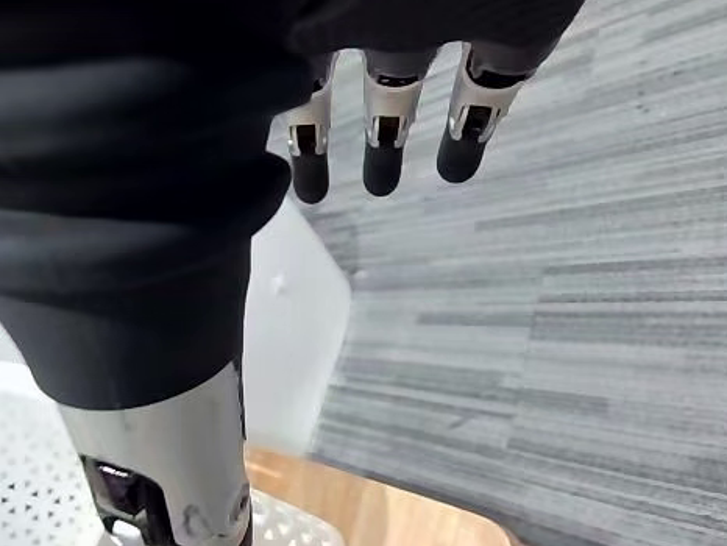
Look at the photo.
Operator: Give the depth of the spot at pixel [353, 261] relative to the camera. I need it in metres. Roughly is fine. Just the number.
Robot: 0.92
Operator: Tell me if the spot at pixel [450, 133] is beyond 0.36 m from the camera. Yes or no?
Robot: no
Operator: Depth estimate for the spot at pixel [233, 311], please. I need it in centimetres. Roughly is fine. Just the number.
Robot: 6
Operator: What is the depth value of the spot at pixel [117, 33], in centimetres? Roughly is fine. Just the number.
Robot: 4
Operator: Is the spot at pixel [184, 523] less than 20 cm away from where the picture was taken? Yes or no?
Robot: yes
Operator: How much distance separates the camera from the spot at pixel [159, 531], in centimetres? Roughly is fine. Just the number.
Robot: 7
